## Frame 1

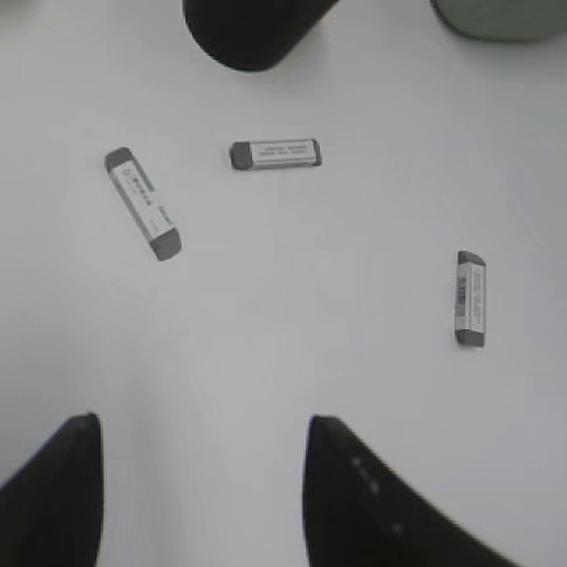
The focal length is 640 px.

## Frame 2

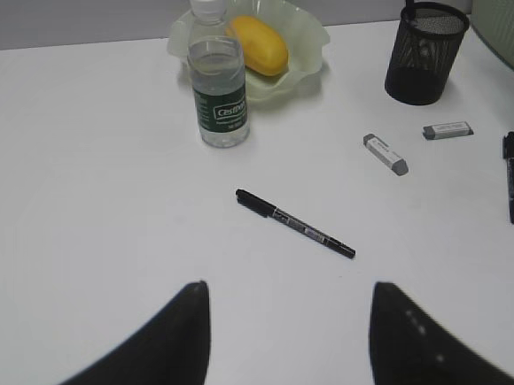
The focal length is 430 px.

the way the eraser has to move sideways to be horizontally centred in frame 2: left.
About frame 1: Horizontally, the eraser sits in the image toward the left.
